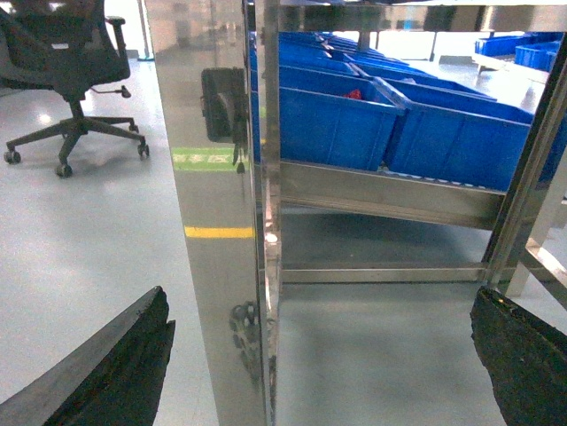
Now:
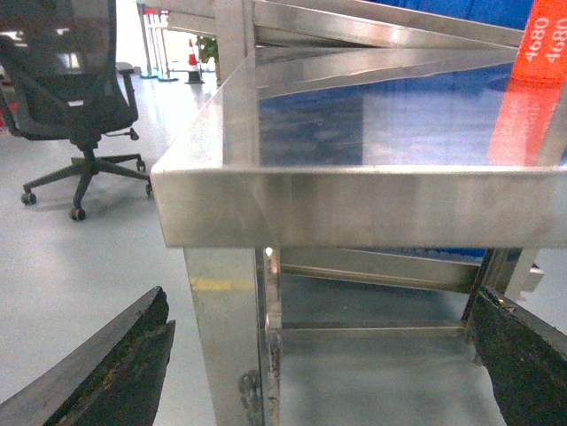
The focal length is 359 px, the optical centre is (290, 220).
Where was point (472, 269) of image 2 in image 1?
[496, 200]
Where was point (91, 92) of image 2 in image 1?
[77, 36]
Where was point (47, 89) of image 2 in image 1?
[28, 30]
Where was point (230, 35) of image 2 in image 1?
out of view
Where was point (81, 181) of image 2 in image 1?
[68, 138]
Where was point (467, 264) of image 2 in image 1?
[491, 192]
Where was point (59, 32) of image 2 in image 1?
out of view
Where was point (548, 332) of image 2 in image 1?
on the gripper
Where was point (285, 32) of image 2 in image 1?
out of view
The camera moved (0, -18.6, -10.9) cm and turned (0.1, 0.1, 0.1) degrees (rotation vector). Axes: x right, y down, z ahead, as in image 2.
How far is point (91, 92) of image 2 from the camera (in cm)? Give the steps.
In image 1: (77, 36)
Lens distortion: small
With the camera's turn undone = (77, 36) rotated by (-0.1, -0.1, -0.1) degrees = (76, 37)
Disparity in y = 37 - 92 = -55 px
Pixels from centre = 37 - 220 = -183 px
Depth = (focal length * move down - pixels from centre * move ahead) / disparity = (359 * (-18.6) - (-183) * (-10.9)) / (-55) = (-6677.4 - 1994.7) / (-55) = -8672.1 / (-55) = 157.7 cm
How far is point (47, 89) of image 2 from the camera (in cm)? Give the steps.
In image 1: (28, 30)
Lens distortion: small
With the camera's turn undone = (28, 30) rotated by (-0.1, -0.1, -0.1) degrees = (27, 31)
Disparity in y = 31 - 89 = -58 px
Pixels from centre = 31 - 220 = -189 px
Depth = (focal length * move down - pixels from centre * move ahead) / disparity = (359 * (-18.6) - (-189) * (-10.9)) / (-58) = (-6677.4 - 2060.1) / (-58) = -8737.5 / (-58) = 150.6 cm
